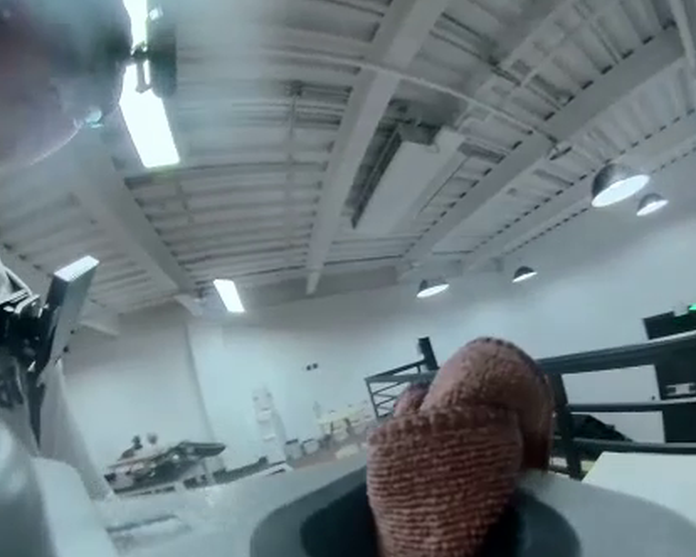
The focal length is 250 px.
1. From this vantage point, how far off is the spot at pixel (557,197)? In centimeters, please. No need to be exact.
Roughly 334 cm.
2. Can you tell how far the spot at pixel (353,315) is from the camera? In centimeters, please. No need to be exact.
488 cm from the camera.
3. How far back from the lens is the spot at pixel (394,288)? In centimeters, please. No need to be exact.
Depth: 518 cm.
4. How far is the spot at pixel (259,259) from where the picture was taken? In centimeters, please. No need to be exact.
Maybe 390 cm.
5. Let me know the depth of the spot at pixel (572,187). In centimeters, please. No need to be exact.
The depth is 305 cm.
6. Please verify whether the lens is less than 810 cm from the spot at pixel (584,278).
yes
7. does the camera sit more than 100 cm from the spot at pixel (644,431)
yes
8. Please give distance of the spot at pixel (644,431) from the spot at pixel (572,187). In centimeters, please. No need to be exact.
It comes to 513 cm.
